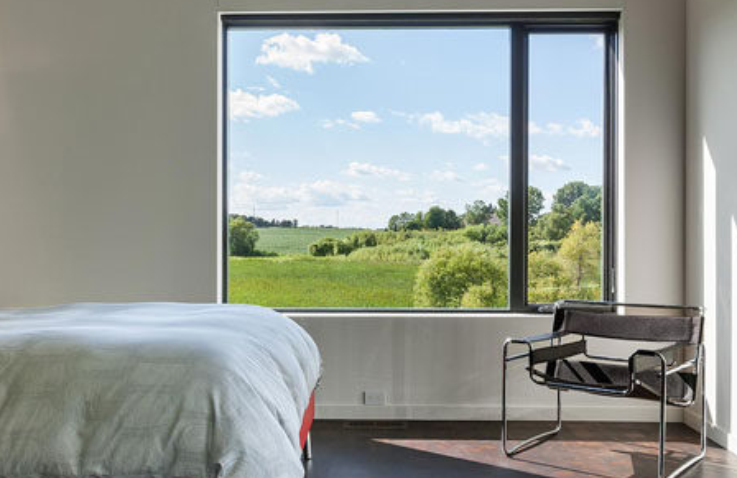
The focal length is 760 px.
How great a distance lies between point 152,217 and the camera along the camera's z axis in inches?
176

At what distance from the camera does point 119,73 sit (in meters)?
4.45

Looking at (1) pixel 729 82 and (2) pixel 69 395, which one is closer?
(2) pixel 69 395

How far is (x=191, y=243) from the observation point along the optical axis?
4.46 m

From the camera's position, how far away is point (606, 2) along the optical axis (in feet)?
14.4

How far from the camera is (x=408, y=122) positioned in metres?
4.62

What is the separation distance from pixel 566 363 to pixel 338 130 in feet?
6.40

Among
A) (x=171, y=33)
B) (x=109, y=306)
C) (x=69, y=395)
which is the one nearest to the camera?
(x=69, y=395)

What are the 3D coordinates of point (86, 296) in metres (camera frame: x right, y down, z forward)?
(-1.66, 0.34, 4.47)

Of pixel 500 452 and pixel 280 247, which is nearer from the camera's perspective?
pixel 500 452

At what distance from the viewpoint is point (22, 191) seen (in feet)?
14.7

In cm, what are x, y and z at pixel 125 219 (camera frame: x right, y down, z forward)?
(-143, -12, 447)

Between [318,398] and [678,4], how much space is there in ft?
10.2

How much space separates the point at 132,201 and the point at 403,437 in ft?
6.80

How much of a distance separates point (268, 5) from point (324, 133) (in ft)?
2.71

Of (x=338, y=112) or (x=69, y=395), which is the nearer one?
(x=69, y=395)

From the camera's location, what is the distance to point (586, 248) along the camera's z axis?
4.58 metres

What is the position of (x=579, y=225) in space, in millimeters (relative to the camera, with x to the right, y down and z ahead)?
(1273, -81, 4575)

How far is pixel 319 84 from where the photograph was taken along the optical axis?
463 centimetres

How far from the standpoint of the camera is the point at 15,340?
2.31 meters

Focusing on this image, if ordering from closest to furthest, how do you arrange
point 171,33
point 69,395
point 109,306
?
point 69,395 < point 109,306 < point 171,33

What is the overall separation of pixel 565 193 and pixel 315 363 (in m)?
2.01

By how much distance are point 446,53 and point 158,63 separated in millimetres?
1722
